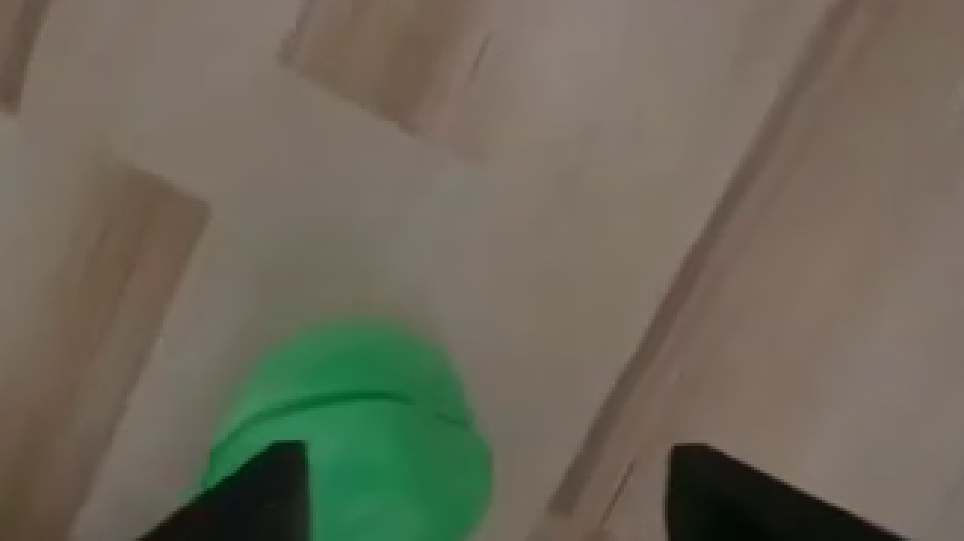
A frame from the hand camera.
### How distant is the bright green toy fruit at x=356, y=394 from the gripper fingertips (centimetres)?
5.1 cm

